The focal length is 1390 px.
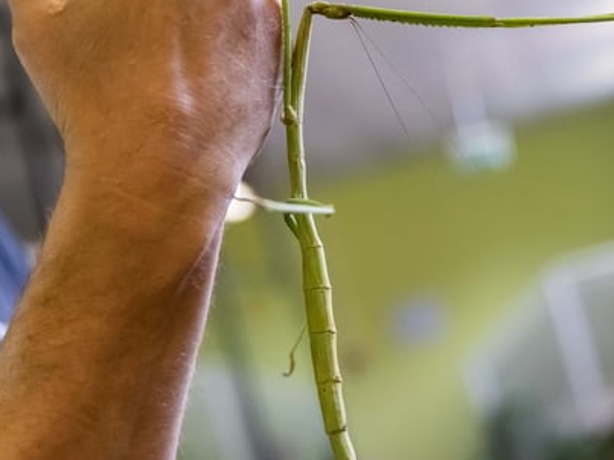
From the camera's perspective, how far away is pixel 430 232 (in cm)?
1342

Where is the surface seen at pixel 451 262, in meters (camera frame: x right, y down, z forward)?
(1.37, 0.31, 13.36)

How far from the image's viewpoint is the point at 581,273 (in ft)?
42.8

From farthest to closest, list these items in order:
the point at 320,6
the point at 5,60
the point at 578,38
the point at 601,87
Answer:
the point at 601,87 > the point at 578,38 > the point at 5,60 > the point at 320,6

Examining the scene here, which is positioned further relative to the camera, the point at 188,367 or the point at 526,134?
the point at 526,134

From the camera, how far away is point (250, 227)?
34.0 ft

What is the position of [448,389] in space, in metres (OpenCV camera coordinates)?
(1.30, 1.46, 13.10)

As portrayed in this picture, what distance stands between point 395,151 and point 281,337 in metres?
2.43

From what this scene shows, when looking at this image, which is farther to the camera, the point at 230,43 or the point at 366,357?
the point at 366,357

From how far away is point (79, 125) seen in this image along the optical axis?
656 mm

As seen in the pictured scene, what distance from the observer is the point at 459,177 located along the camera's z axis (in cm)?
1206

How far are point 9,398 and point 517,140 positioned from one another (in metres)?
12.9

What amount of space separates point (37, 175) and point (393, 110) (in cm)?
535

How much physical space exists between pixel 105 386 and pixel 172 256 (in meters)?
0.07

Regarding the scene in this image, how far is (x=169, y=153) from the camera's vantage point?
633 mm

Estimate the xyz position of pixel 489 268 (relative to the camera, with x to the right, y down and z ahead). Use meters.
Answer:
(1.72, 0.36, 13.32)

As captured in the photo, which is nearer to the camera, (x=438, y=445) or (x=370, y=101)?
(x=370, y=101)

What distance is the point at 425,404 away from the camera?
1312 cm

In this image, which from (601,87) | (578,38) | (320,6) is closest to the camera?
(320,6)

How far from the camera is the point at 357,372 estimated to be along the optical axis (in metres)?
13.0

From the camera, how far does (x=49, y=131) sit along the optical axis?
8.34m

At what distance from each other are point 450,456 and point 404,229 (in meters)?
2.15

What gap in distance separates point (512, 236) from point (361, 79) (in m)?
8.53
